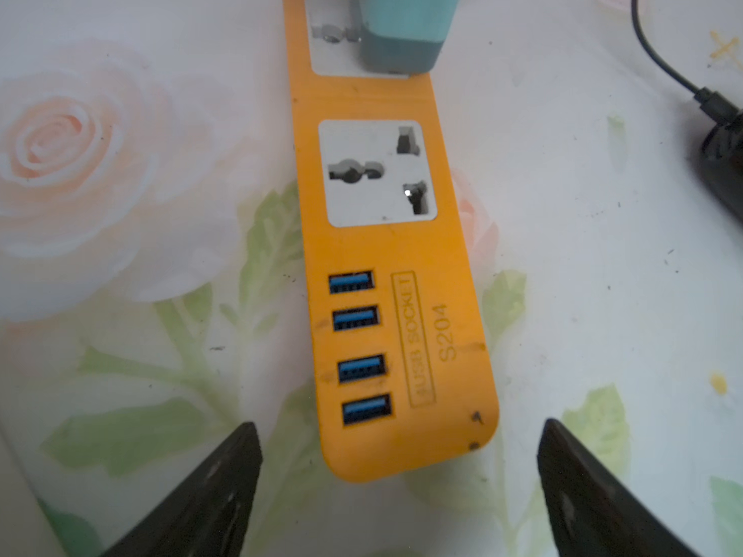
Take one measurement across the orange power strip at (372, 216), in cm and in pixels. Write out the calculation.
Physical size ~ 4.8 cm
Edge pixels: (302, 224), (456, 207)
Size in the image = sqrt((456 - 302)**2 + (224 - 207)**2) = 155 px
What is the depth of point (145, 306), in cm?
11.7
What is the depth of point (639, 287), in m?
0.146
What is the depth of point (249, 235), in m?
0.128
